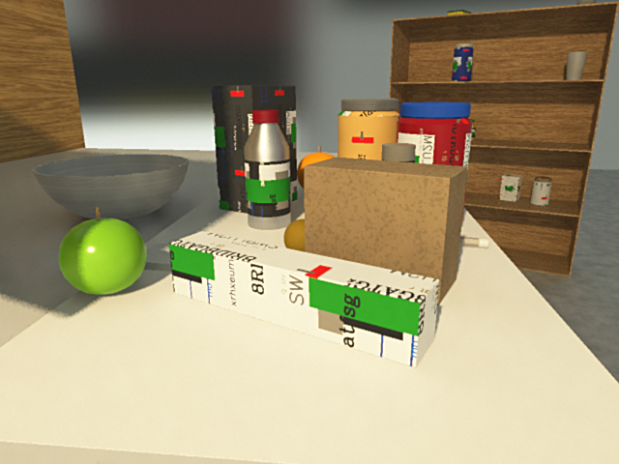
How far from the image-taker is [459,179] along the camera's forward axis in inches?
13.13

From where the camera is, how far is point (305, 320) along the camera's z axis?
11.58 inches

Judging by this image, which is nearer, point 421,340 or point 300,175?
point 421,340

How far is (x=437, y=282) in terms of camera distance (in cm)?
27.4

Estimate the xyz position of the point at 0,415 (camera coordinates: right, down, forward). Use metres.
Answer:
(-0.153, 0.091, 0.225)

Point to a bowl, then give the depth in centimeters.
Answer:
(113, 188), 50.6 centimeters

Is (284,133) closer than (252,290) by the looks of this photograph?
No

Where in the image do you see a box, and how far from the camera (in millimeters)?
[387,215], 336 millimeters

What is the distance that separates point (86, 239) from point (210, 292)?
0.097 m

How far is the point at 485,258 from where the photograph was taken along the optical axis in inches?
16.82

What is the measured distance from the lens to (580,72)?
71.29 inches

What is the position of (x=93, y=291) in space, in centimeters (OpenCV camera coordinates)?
(-16.2, 4.5, 34.0)

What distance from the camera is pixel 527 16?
192.0 cm

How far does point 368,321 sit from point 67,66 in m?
1.258

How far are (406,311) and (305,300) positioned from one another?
2.66 inches

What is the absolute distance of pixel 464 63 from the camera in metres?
1.940

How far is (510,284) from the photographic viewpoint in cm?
37.0

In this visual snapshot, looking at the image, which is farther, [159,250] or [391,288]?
[159,250]

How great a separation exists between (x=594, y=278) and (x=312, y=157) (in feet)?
5.775

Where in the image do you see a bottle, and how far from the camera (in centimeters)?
(267, 173), 49.9 centimeters
